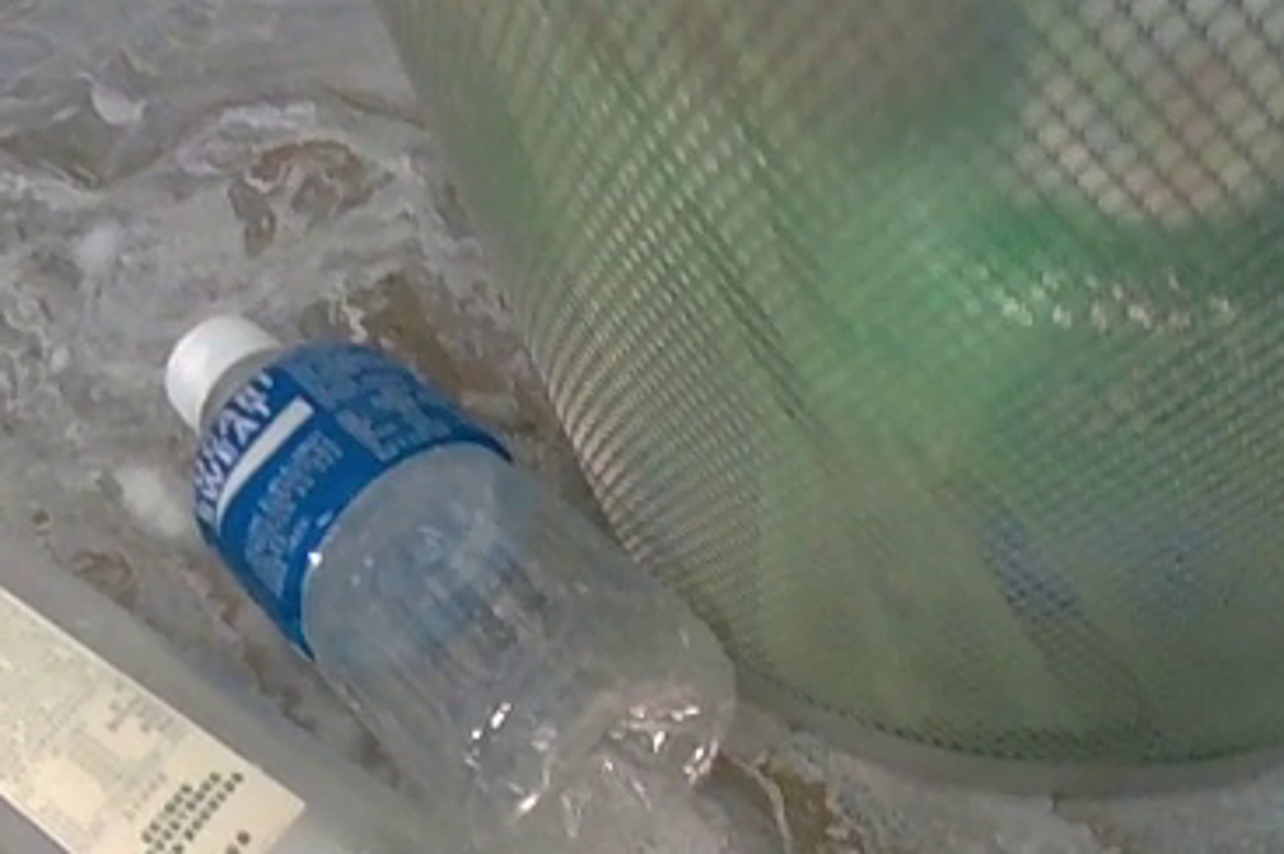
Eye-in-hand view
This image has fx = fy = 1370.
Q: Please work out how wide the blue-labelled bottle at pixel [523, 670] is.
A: It's about 5.7 cm across.
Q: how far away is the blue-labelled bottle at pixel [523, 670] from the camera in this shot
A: Roughly 25.4 cm.
